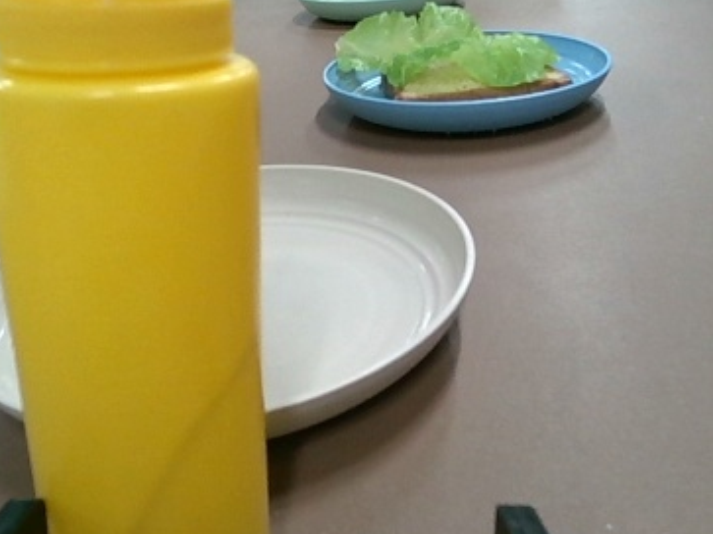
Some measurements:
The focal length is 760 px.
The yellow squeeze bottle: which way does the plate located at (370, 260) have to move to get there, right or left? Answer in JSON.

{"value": "left"}

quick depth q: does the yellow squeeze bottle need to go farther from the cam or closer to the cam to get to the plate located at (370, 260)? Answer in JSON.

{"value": "farther"}

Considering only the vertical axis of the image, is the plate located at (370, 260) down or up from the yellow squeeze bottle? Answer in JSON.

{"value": "down"}

